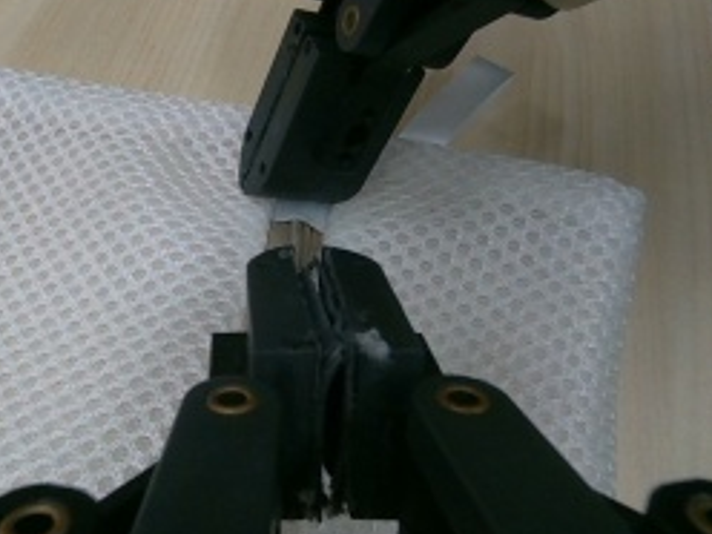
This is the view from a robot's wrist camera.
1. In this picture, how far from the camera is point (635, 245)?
about 5.5 inches
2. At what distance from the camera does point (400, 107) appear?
about 4.8 inches
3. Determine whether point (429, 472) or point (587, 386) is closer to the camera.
point (429, 472)
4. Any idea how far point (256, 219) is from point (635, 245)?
about 3.1 inches
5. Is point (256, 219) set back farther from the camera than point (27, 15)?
no
